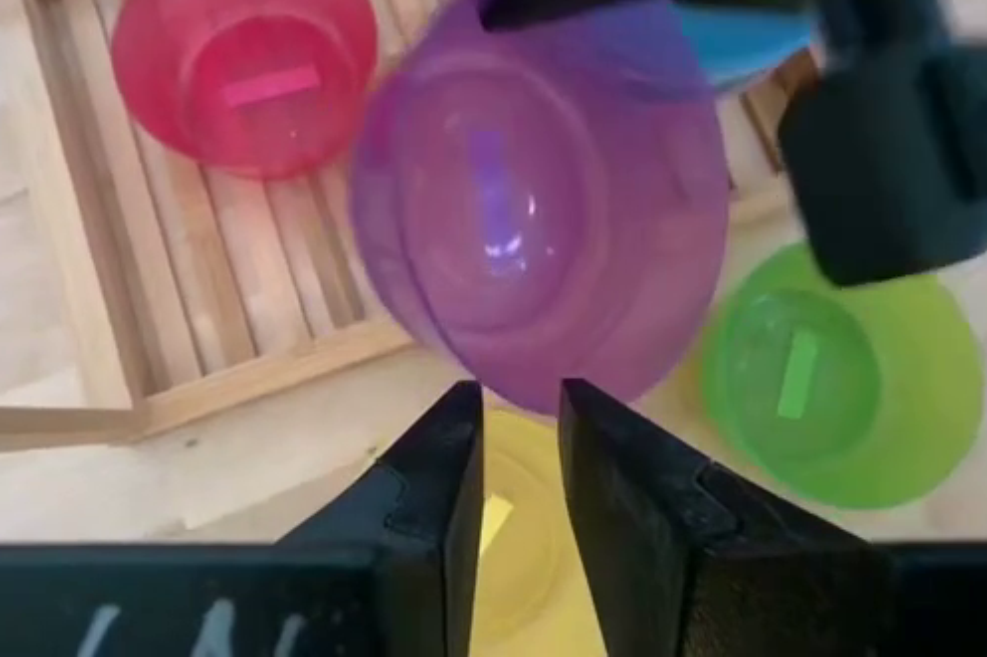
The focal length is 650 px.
### Estimate the sideways and vertical offset of the red bowl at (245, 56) from the gripper's line of sight. I need it in centimeters.
13 left; 6 up

### find the forward offset of the red bowl from the fingertips along the tool axis
I need it in centimeters.
26

